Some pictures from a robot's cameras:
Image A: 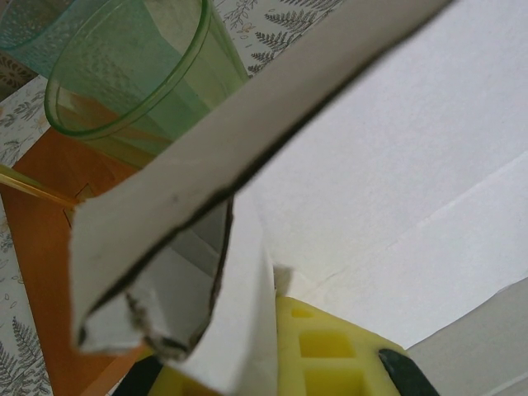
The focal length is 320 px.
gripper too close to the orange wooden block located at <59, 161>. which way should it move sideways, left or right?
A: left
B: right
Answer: B
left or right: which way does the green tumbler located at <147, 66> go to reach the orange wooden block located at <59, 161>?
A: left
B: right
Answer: A
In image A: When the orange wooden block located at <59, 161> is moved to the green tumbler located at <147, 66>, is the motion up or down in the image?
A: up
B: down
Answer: A
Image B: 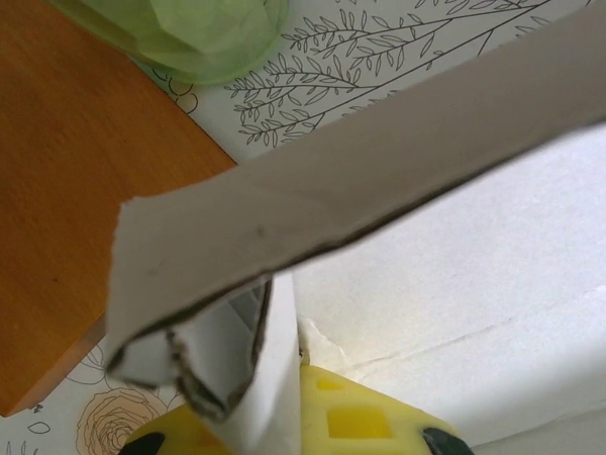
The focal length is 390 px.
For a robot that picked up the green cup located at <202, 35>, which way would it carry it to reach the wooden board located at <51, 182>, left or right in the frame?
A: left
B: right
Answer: A
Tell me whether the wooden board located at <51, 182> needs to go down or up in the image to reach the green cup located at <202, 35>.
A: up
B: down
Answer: A
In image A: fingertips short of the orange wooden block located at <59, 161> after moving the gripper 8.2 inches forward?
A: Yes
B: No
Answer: B
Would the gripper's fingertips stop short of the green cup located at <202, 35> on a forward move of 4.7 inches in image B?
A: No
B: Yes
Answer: A
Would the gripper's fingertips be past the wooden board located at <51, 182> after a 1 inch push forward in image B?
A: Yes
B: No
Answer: B
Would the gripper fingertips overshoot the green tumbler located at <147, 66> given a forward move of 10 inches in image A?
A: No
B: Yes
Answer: B
